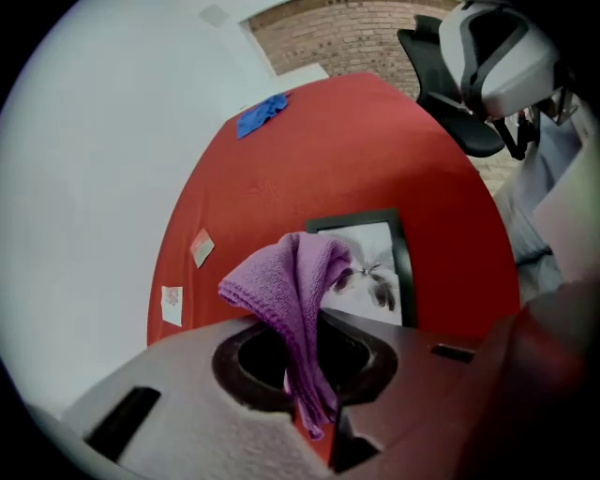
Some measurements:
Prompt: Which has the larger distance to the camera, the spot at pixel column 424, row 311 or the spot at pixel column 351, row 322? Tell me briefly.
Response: The spot at pixel column 424, row 311 is further.

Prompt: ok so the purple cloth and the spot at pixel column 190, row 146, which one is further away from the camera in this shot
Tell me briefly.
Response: The spot at pixel column 190, row 146, it's more distant.

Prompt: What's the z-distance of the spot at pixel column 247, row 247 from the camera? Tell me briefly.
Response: Roughly 0.221 meters from the viewpoint.

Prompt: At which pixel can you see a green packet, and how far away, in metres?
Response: This photo doesn't show any green packet.

